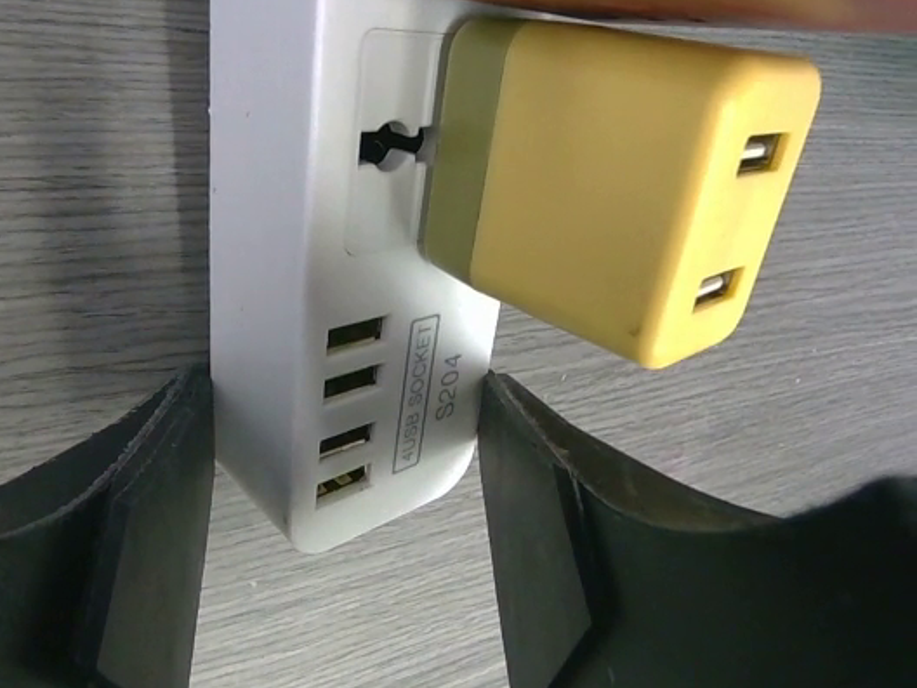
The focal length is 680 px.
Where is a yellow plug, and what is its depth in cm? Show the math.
Pixel: (613, 165)
Endpoints: (434, 168), (774, 220)
Apparent span = sqrt((774 - 434)^2 + (220 - 168)^2) = 344 px
Actual span: about 4.7 cm
Distance from the camera = focal length * actual span / apparent span = 680 * 4.7 / 344 = 9.3 cm
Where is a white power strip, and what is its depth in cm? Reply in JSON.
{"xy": [351, 348], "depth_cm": 11.6}
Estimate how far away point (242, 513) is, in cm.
16.3
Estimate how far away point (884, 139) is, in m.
0.244
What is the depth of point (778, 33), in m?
0.207
